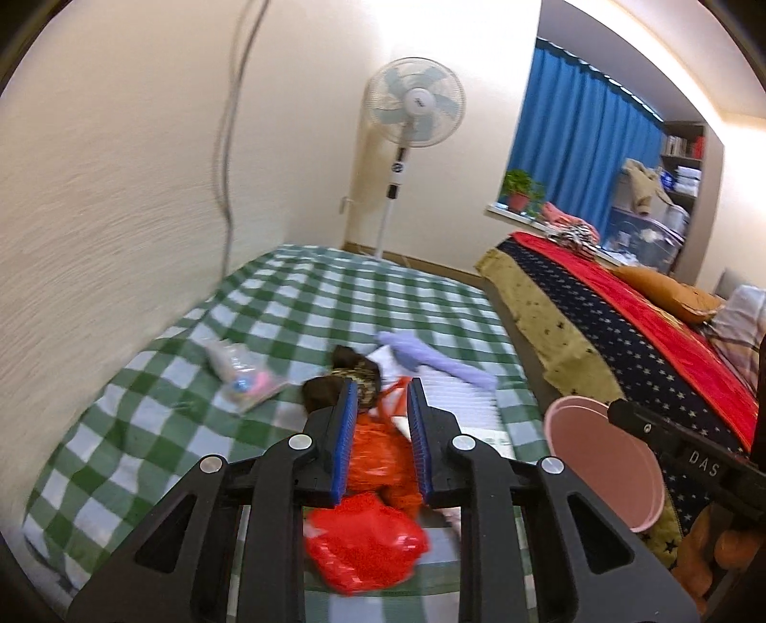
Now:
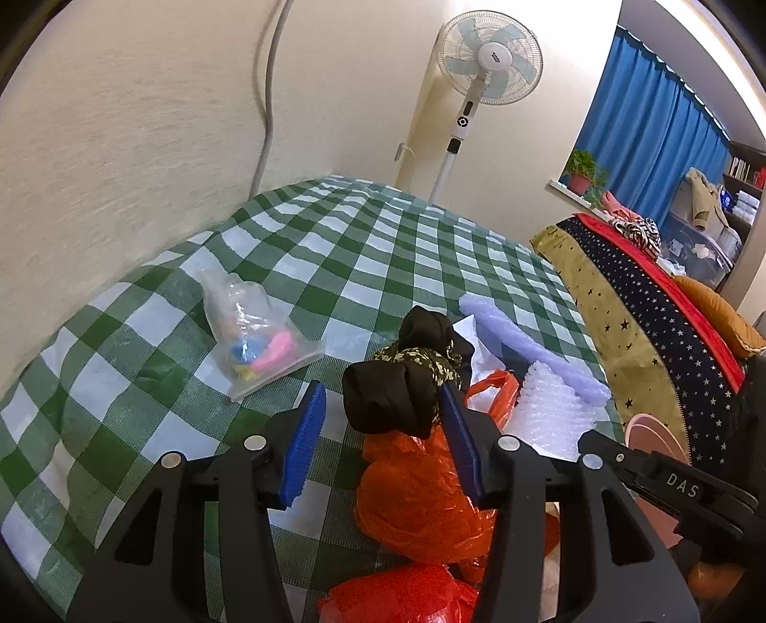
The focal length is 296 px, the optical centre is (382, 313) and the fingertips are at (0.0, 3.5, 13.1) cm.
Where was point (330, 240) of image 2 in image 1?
[287, 305]
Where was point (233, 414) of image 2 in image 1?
[239, 423]
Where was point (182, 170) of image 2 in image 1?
[172, 268]
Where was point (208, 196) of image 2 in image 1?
[193, 282]
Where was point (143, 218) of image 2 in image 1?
[152, 304]
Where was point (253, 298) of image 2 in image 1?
[241, 353]
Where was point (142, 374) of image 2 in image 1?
[179, 405]
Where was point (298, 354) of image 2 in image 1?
[273, 385]
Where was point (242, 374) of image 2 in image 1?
[241, 400]
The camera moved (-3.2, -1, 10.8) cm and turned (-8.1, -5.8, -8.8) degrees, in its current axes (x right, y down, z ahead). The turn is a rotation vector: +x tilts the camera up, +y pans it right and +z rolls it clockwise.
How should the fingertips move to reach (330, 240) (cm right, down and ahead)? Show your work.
Match in image 1: (287, 305)
Lens distortion: too large to triangulate
Depth: about 30.4 cm
Right of the camera: about -5.6 cm
Down from the camera: about -7.7 cm
Offset = (right, down, depth) - fingertips = (-5.6, -7.7, 30.4) - (0.0, 3.5, 13.1) = (-5.6, -11.2, 17.3) cm
Would the fingertips close on that exact spot? no
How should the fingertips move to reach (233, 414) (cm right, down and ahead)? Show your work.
Match in image 1: (239, 423)
Lens distortion: significant, but it mostly cancels in the depth
With the camera's turn undone = (239, 423) rotated by (8.1, 5.8, 8.8) degrees = (268, 355)
Shift in y = 355 - 414 = -59 px
Pixels from centre = 355 - 313 = 42 px
Depth = (focal length * move down - pixels from centre * move ahead) / shift = (296 * (-1) - 42 * 10.8) / (-59) = (-296 - 453.6) / (-59) = -749.6 / (-59) = 12.7 cm
Right of the camera: about -7.4 cm
Down from the camera: about 5.0 cm
Offset = (right, down, depth) - fingertips = (-7.4, 5.0, 12.7) - (0.0, 3.5, 13.1) = (-7.4, 1.5, -0.4) cm
Would the fingertips close on that exact spot? no
